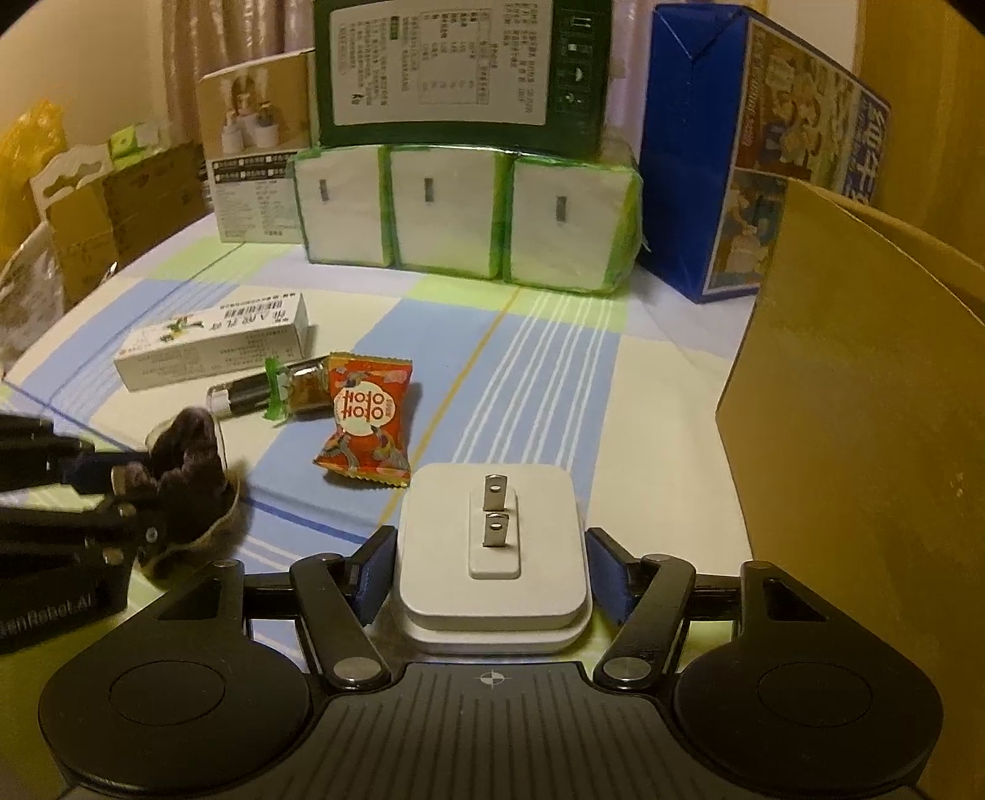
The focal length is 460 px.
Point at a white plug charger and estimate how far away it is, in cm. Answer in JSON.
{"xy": [493, 591], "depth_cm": 11.4}
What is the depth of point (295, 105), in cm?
28.4
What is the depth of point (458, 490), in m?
0.135
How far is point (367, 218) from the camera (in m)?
0.308
